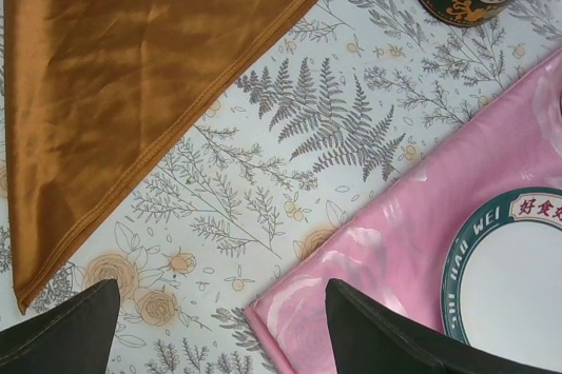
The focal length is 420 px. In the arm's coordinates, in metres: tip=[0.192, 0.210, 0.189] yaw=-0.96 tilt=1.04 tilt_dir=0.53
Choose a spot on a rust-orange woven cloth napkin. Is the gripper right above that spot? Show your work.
Rust-orange woven cloth napkin: at (113, 71)
Where the gripper would land: (194, 298)
Offset right in the picture ≈ -0.069 m
Offset up in the picture ≈ 0.181 m
Picture right, in the arm's axes = (cos(yaw), sin(yaw)) = (cos(-0.96), sin(-0.96)) = (0.574, -0.819)
Picture up, in the arm's axes = (-sin(yaw), cos(yaw)) = (0.819, 0.574)
Move = offset right × picture right + offset up × picture up = -0.069 × (0.574, -0.819) + 0.181 × (0.819, 0.574) = (0.109, 0.160) m
Target = tip + move = (0.192, 0.210) + (0.109, 0.160) = (0.301, 0.370) m
Length of the move = √(0.109² + 0.160²) = 0.194 m
Lined up (within 0.02 m)? 0.194 ≥ 0.02, so no
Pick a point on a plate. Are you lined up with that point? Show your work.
Plate: at (502, 276)
Where the gripper would land: (194, 298)
Offset right in the picture ≈ 0.262 m
Offset up in the picture ≈ 0.019 m
Picture right, in the arm's axes = (cos(yaw), sin(yaw)) = (cos(-0.96), sin(-0.96)) = (0.574, -0.819)
Picture up, in the arm's axes = (-sin(yaw), cos(yaw)) = (0.819, 0.574)
Move = offset right × picture right + offset up × picture up = 0.262 × (0.574, -0.819) + 0.019 × (0.819, 0.574) = (0.166, -0.204) m
Target = tip + move = (0.192, 0.210) + (0.166, -0.204) = (0.358, 0.006) m
Length of the move = √(0.166² + (-0.204)²) = 0.263 m
Lined up (within 0.02 m)? 0.263 ≥ 0.02, so no
